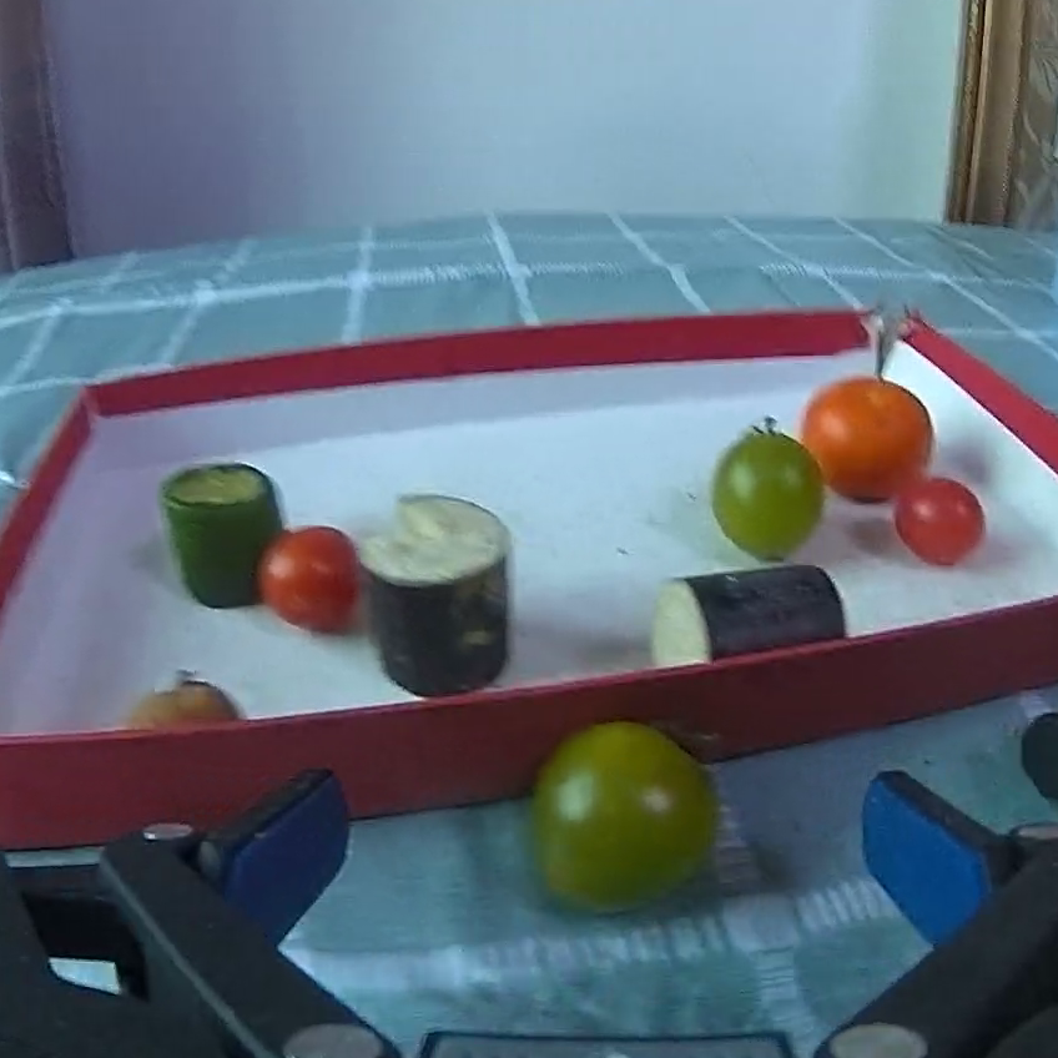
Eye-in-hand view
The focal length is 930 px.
**Is the green tomato located at (623, 815) more than 7 centimetres wide, edge to edge?**
no

